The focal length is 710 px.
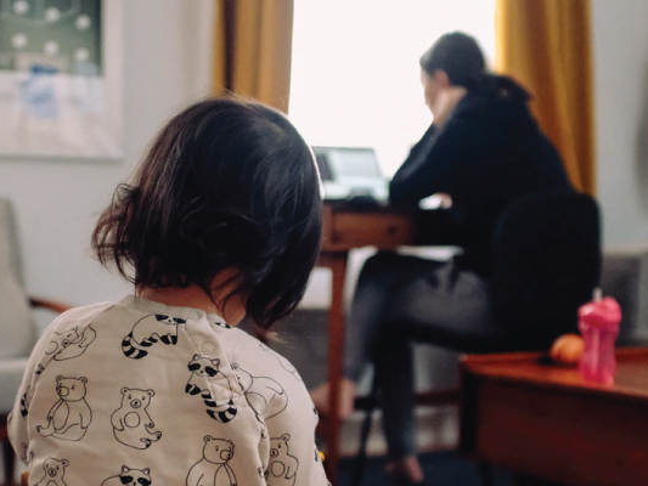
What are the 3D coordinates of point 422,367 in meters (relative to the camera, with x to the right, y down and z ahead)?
(0.37, 0.46, 2.62)

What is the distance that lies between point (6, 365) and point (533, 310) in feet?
4.17

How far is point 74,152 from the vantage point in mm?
2243

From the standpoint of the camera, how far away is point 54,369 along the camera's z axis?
0.63m

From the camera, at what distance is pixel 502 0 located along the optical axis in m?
2.68

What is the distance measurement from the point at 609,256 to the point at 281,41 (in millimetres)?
1300

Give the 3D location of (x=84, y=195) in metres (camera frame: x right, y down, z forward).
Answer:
(-0.77, -0.15, 2.28)

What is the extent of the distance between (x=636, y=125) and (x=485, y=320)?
5.60 feet

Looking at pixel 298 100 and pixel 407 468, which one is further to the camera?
pixel 298 100

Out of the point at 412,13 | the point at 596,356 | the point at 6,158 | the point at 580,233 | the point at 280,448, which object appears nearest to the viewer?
the point at 280,448

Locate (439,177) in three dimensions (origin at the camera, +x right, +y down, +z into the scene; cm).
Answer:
(32, -18, 194)

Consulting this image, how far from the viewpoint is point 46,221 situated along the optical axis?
7.36 ft

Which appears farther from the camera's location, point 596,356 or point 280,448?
point 596,356

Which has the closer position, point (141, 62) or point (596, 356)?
point (596, 356)

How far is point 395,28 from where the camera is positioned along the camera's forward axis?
2.69 m

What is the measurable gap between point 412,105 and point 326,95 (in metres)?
0.35

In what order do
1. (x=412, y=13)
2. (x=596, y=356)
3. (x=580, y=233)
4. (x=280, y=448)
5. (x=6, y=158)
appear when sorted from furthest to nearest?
(x=412, y=13)
(x=6, y=158)
(x=580, y=233)
(x=596, y=356)
(x=280, y=448)

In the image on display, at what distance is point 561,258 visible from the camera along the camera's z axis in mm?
1832

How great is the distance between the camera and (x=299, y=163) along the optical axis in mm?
705

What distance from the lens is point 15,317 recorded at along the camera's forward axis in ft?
6.27

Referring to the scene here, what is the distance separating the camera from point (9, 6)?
218 cm

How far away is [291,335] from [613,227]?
156 centimetres

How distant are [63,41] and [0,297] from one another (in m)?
0.83
